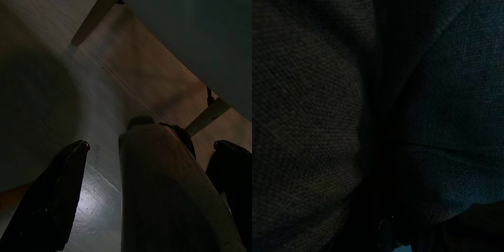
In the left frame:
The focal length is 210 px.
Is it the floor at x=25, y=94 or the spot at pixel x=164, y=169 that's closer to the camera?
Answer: the spot at pixel x=164, y=169
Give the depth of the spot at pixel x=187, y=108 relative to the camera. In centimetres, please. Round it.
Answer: 54 cm
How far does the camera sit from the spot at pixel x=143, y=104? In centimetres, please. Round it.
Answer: 53 cm
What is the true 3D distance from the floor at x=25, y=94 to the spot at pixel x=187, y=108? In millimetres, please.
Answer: 394 mm
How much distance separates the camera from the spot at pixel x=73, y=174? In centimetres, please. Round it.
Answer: 9 cm
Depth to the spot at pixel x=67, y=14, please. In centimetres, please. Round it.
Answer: 53 cm
